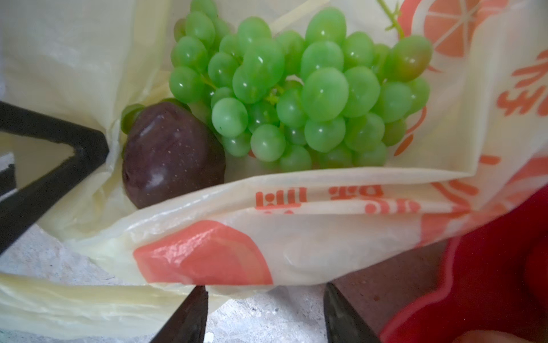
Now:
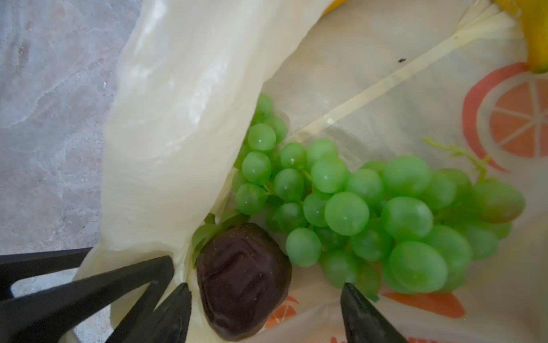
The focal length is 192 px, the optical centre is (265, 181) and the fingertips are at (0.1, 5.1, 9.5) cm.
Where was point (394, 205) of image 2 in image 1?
[307, 50]
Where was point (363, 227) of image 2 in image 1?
[279, 73]
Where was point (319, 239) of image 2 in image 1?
[247, 113]
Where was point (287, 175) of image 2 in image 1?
[220, 56]
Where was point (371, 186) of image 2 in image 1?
[291, 41]
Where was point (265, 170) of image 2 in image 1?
[200, 56]
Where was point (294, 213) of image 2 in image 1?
[226, 93]
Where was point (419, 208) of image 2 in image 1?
[328, 44]
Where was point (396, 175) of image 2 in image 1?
[312, 26]
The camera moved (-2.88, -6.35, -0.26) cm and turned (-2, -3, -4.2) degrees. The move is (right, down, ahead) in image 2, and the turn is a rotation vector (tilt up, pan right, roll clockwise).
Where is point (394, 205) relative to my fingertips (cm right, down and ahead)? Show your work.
Match in image 1: (307, 50)
Lens distortion: small
With the camera's turn undone = (307, 50) rotated by (2, 3, 4.2) degrees = (329, 42)
Shift in y = 42 − 205 = -163 px
Pixels from centre = 42 − 181 = -139 px
Depth = (focal length × move down − pixels from centre × move ahead) / shift = (192 × (-6.35) − (-139) × (-0.26)) / (-163) = (-1219.2 − 36.14) / (-163) = -1255.34 / (-163) = 7.7 cm
Right of the camera = (x − centre x) × depth / focal length = (394 − 265) × 7.7 / 192 = 5.2 cm
Down from the camera = (y − centre y) × depth / focal length = (205 − 181) × 7.7 / 192 = 1.0 cm
From the fingertips = (right, down, depth) − fingertips = (5.2, 1.0, 7.7) − (0.1, 5.1, 9.5) = (5.1, -4.1, -1.8) cm
Between the fingers? no
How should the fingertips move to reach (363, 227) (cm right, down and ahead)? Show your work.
Match in image 1: (279, 73)
Lens distortion: small
With the camera's turn undone = (279, 73) rotated by (2, 3, 4.2) degrees = (298, 65)
Shift in y = 65 − 227 = -162 px
Pixels from centre = 65 − 181 = -116 px
Depth = (focal length × move down − pixels from centre × move ahead) / shift = (192 × (-6.35) − (-116) × (-0.26)) / (-162) = (-1219.2 − 30.16) / (-162) = -1249.36 / (-162) = 7.7 cm
Right of the camera ≈ 3.9 cm
Down from the camera ≈ 1.7 cm
From the fingertips = (right, down, depth) − fingertips = (3.9, 1.7, 7.7) − (0.1, 5.1, 9.5) = (3.8, -3.4, -1.8) cm
Between the fingers? no
